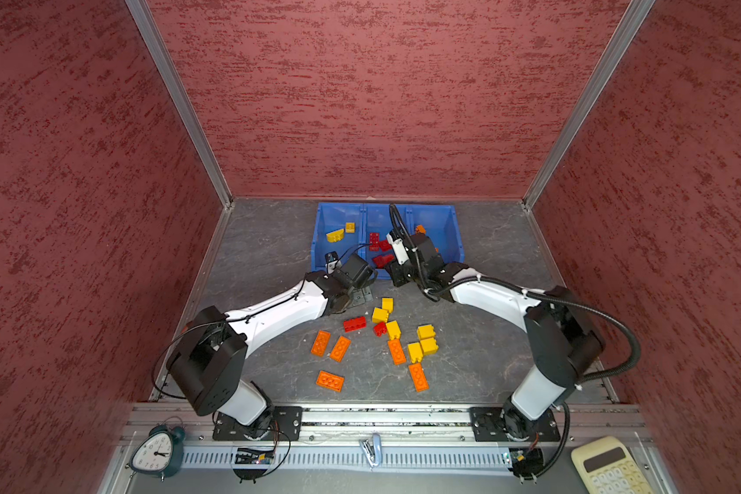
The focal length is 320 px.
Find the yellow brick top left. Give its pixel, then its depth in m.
(332, 237), 1.095 m
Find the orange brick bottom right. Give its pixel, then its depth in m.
(421, 381), 0.817 m
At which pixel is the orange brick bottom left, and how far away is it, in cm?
(325, 379), 81.4 cm
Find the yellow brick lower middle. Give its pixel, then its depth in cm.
(415, 348), 85.3 cm
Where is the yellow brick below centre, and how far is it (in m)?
(394, 331), 0.886 m
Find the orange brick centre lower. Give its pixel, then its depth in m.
(396, 348), 0.872 m
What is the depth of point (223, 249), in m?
1.10
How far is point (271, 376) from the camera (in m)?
0.83
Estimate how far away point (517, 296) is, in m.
0.53
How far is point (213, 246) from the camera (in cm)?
115.7
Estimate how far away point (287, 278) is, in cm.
102.2
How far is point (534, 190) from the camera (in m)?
1.21
